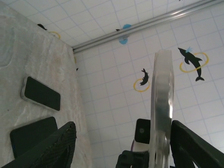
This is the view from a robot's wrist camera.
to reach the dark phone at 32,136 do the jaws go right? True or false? False
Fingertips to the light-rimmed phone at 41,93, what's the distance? Estimated at 43.1 centimetres.
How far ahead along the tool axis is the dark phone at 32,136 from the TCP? 19.9 centimetres forward.
